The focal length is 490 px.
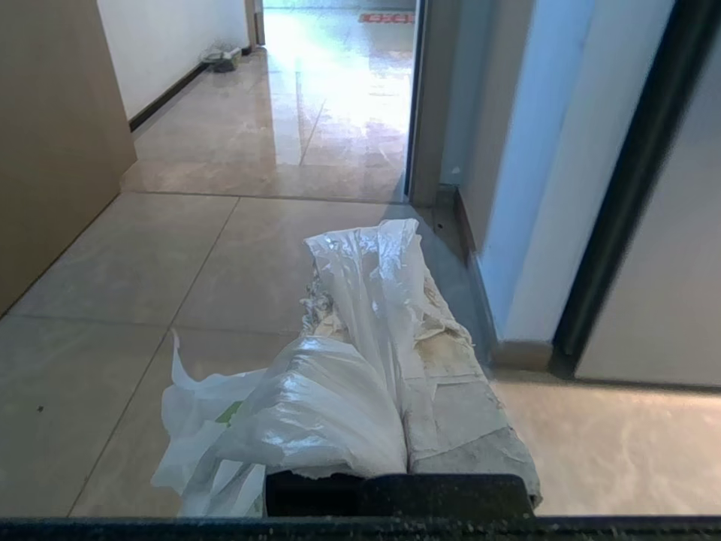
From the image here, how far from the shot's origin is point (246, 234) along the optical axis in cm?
139.6

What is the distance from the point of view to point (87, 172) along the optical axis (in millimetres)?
1391

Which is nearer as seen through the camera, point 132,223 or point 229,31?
point 132,223

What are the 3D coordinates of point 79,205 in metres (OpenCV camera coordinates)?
(-0.815, -0.188, 1.355)

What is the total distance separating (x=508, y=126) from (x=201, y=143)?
132.5cm

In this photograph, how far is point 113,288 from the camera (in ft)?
3.867

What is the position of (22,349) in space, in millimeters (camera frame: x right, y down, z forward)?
(-739, 171, 1007)

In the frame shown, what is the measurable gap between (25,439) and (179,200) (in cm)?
88.6

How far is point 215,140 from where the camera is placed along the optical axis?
6.423 ft

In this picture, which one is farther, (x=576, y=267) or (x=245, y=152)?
(x=245, y=152)

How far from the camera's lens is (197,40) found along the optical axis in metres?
2.684

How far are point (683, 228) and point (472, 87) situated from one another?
29.44 inches

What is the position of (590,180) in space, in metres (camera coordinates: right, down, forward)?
(0.360, -0.141, 0.789)

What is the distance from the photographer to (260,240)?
137.6 centimetres

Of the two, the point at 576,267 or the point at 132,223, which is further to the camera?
the point at 132,223

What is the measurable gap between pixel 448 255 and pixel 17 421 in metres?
1.052

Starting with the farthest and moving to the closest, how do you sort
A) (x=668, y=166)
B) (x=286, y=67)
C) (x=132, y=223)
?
(x=286, y=67)
(x=132, y=223)
(x=668, y=166)

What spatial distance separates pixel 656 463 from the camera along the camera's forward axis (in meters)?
0.863

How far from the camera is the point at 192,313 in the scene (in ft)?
3.666

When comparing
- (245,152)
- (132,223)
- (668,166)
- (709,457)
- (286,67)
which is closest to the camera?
(668,166)

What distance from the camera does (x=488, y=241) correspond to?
114.0 centimetres

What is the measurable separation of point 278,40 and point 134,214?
245.8 cm

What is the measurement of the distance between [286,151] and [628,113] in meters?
1.349
